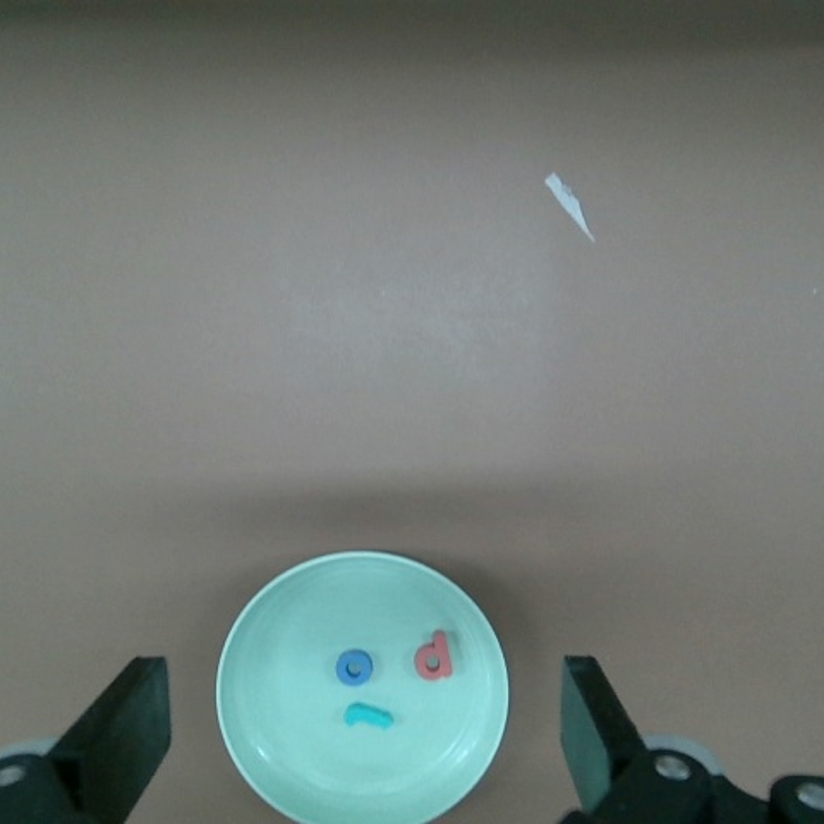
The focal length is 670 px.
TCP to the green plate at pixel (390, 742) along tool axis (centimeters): 28.9
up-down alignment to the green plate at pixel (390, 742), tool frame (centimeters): down: 19.3
